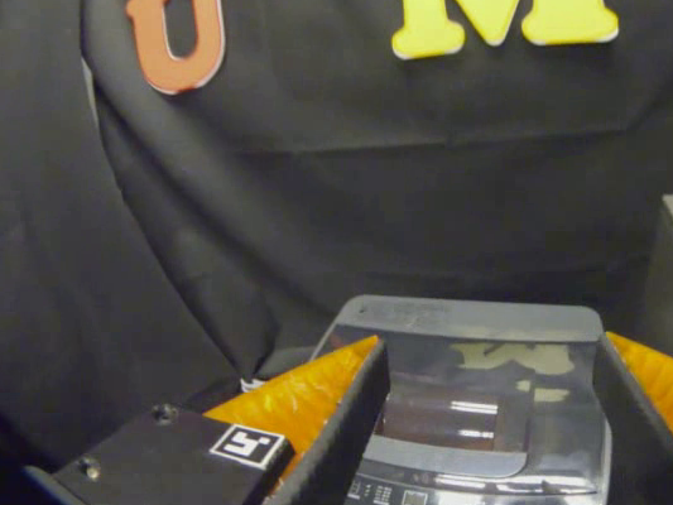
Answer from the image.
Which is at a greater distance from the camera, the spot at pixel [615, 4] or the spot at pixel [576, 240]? The spot at pixel [576, 240].
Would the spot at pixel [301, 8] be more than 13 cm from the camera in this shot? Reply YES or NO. YES.
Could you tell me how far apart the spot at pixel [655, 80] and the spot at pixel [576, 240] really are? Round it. 18 cm.
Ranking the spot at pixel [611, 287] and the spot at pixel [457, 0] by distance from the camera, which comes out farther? The spot at pixel [611, 287].
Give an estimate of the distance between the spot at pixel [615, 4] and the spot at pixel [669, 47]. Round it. 6 cm.
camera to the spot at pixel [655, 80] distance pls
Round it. 21 cm.
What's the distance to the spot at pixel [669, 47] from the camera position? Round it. 18 cm.
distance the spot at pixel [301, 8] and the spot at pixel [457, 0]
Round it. 14 cm.
